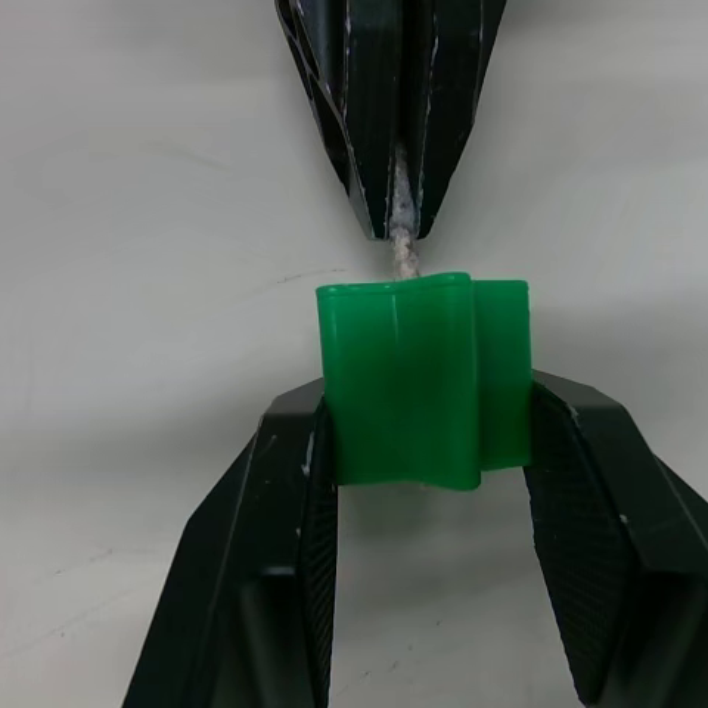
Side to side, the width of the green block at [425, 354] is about 3.0 cm.
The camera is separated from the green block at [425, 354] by 8.0 cm.
